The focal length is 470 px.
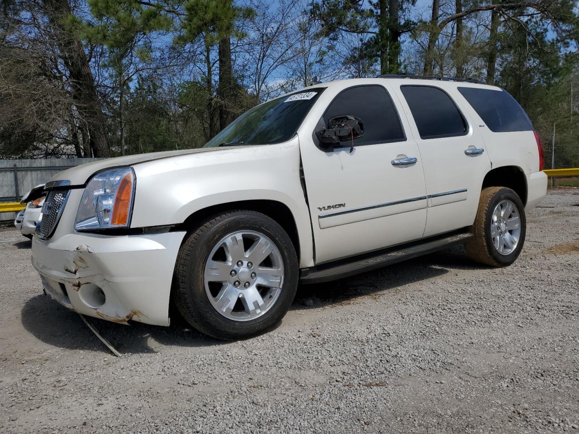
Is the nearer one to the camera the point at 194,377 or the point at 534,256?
the point at 194,377

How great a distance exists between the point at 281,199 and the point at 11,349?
2.08m

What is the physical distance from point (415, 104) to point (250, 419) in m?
3.15

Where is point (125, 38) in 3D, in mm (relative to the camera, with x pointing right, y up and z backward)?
(-4388, 4775, -12469)

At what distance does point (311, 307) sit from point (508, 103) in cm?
331

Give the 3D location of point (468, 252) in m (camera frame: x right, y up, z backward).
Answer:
(1.84, -0.36, -4.79)

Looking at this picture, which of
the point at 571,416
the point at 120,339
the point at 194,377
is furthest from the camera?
the point at 120,339

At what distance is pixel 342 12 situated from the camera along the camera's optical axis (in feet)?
52.1

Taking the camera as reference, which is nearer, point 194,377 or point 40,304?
point 194,377

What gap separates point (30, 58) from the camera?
14.5m

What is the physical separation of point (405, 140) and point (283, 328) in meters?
1.89

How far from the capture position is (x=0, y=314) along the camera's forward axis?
3891 millimetres

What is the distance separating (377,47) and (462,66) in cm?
584

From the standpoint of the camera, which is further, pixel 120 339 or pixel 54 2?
pixel 54 2

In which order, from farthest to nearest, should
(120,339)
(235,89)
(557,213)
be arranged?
(235,89), (557,213), (120,339)

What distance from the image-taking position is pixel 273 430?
210 centimetres

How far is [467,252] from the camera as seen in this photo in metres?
4.82

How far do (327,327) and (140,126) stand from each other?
16841mm

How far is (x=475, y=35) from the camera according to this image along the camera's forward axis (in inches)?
808

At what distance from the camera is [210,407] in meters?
2.32

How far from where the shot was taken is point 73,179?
3061mm

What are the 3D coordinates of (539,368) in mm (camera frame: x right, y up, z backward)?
(1388, -839, -2584)

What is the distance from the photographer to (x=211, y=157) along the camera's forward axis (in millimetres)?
3068
